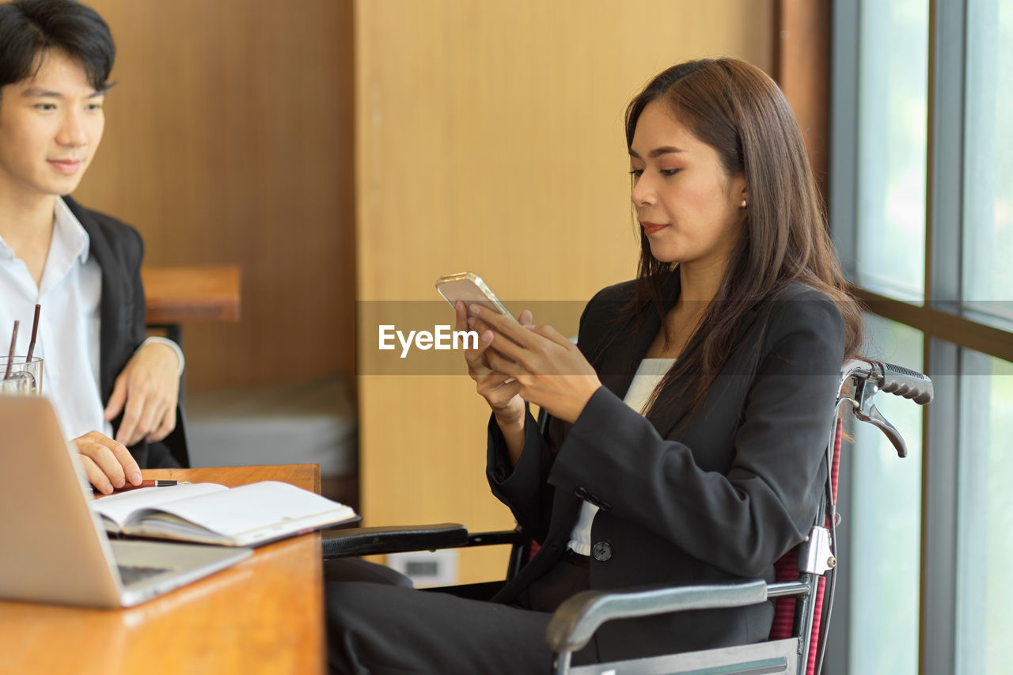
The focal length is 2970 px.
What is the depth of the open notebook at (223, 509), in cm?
283.4
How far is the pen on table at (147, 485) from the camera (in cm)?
301.6
